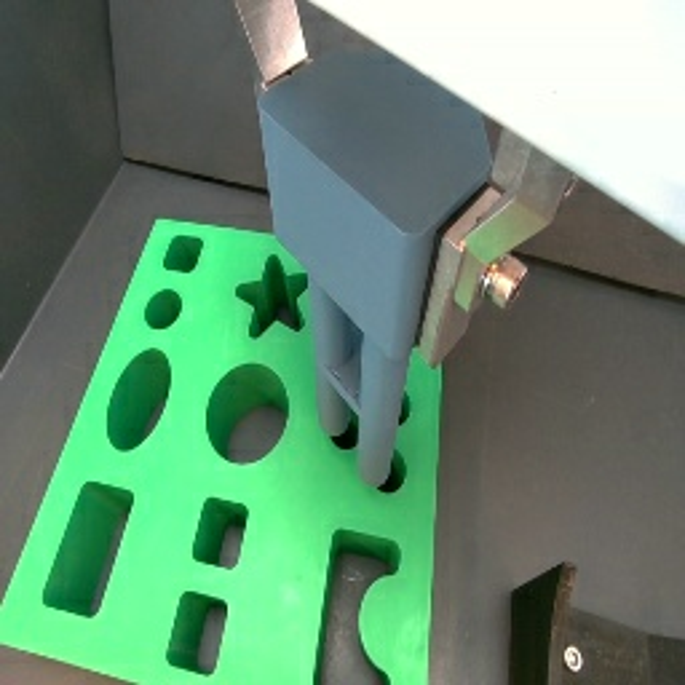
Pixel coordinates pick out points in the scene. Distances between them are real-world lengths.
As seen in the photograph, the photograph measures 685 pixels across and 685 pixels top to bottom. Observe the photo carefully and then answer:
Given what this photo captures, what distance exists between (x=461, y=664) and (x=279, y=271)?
23.5 cm

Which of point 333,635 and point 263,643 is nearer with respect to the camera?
point 263,643

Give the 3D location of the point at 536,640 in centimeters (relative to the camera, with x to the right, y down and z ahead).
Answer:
(10.6, 11.6, 21.7)

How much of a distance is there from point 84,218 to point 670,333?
0.523 meters

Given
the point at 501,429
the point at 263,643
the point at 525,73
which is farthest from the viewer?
the point at 501,429

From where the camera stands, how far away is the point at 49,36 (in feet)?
1.178

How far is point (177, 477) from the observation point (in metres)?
0.251

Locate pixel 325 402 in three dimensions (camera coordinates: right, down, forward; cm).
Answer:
(-0.5, 2.3, 22.2)

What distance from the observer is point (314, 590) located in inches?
8.82

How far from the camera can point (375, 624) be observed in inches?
8.52

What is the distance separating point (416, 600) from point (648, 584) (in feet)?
0.537

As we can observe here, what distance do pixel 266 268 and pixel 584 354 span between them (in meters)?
0.255

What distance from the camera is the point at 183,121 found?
1.344 feet

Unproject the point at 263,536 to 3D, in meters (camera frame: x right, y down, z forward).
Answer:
(-0.040, 0.081, 0.236)

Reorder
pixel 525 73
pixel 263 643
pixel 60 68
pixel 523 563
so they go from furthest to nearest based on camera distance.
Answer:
pixel 60 68 → pixel 523 563 → pixel 263 643 → pixel 525 73

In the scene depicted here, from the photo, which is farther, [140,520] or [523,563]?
[523,563]

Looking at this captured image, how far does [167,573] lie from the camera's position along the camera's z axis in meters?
0.230

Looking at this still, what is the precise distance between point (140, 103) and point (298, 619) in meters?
0.392

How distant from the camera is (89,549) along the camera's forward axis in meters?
0.264

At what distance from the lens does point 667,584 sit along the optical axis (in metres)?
0.264

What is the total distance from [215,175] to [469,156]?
1.114 ft

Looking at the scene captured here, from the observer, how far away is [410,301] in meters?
0.131

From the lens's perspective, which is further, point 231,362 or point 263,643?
point 231,362
